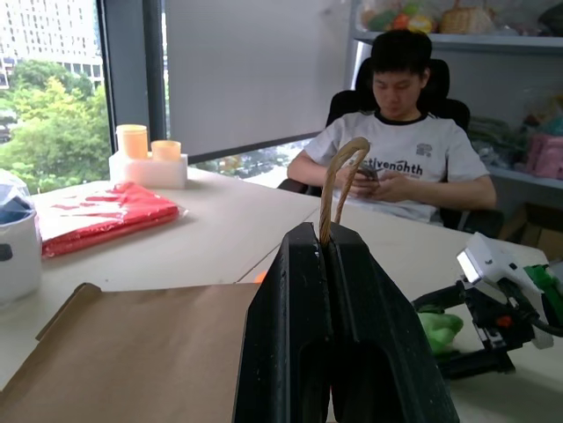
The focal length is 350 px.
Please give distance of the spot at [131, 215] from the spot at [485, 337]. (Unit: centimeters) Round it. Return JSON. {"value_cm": 48}
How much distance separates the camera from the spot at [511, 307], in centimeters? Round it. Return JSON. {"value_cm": 27}
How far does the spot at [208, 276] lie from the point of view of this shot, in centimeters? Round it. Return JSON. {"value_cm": 46}
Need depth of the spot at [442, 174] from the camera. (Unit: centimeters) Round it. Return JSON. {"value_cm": 102}
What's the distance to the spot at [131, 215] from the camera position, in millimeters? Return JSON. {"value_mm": 538}
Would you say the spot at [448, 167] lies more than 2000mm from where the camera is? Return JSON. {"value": false}
